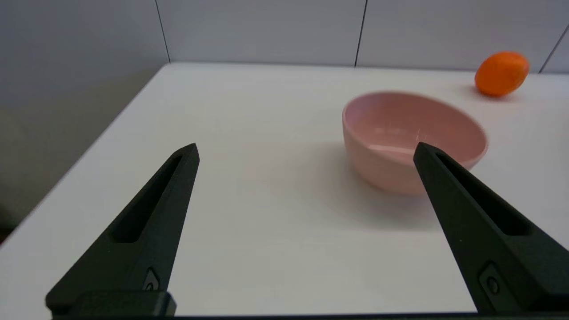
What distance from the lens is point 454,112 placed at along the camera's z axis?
0.329 m

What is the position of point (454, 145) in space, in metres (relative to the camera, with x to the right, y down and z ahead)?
(0.190, -0.022, 0.327)

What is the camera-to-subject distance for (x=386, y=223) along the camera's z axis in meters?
0.298

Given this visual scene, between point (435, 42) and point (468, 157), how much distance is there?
0.388 m

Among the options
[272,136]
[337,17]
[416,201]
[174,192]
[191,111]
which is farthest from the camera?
[337,17]

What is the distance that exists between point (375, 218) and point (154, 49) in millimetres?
553

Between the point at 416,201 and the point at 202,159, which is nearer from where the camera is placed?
the point at 416,201

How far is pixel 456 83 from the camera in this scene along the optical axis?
574 mm

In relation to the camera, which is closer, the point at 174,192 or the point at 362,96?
the point at 174,192

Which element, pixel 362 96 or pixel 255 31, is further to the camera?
pixel 255 31

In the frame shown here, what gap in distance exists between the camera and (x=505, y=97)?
53.3 centimetres

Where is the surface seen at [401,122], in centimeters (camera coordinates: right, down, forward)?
(14.5, -5.4, 36.7)

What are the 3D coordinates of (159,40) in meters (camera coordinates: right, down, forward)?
(-0.263, -0.251, 0.578)

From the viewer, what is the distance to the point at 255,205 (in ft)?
1.025

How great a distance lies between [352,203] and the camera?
318mm

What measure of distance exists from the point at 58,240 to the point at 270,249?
0.204 meters

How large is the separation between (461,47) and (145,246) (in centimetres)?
69.7

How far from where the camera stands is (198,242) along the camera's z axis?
0.276 meters

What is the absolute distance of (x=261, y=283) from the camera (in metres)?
0.246

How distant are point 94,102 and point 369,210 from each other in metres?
0.683

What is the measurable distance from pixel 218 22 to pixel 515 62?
537 mm

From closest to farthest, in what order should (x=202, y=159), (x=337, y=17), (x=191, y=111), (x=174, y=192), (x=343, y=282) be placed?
1. (x=174, y=192)
2. (x=343, y=282)
3. (x=202, y=159)
4. (x=191, y=111)
5. (x=337, y=17)

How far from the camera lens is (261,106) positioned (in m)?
0.479
